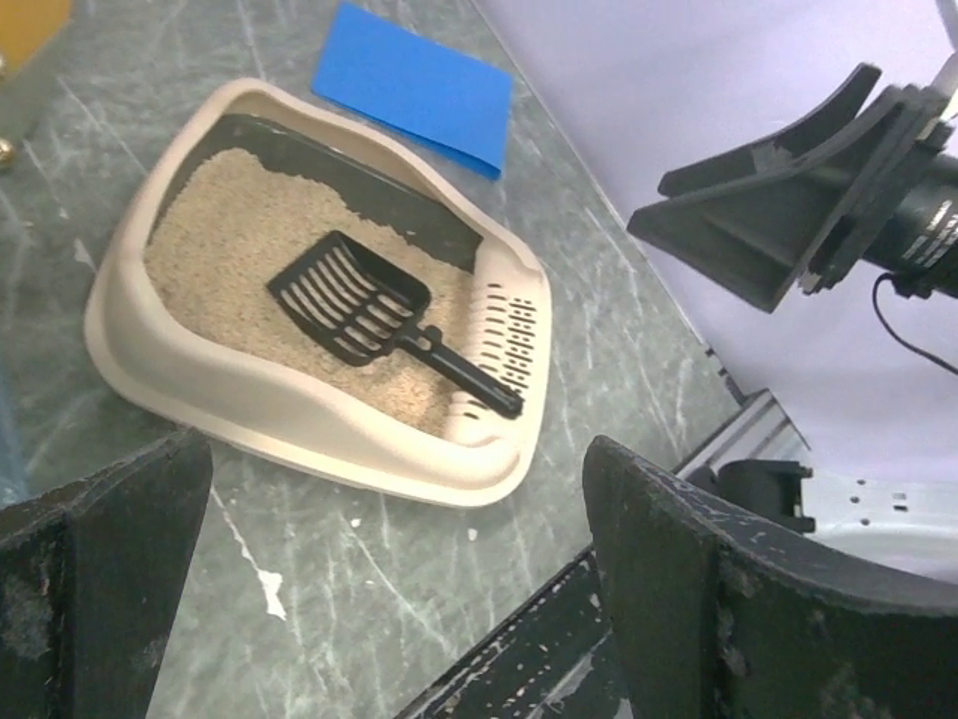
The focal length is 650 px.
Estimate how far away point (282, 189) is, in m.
0.581
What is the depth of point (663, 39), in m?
0.756
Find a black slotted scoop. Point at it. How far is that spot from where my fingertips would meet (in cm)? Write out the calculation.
Where the fingertips would meet: at (393, 439), depth ≈ 14.9 cm
Black slotted scoop: at (354, 300), depth ≈ 57.4 cm
Forward = object depth - fingertip depth = 57.4 - 14.9 = 42.5 cm
Right of the fingertips ≈ -5.3 cm
Down from the fingertips ≈ -7.3 cm
Distance = √(forward² + right² + down²) = √(42.5² + (-5.3)² + (-7.3)²) = 43.4 cm
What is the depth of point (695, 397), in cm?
76.1
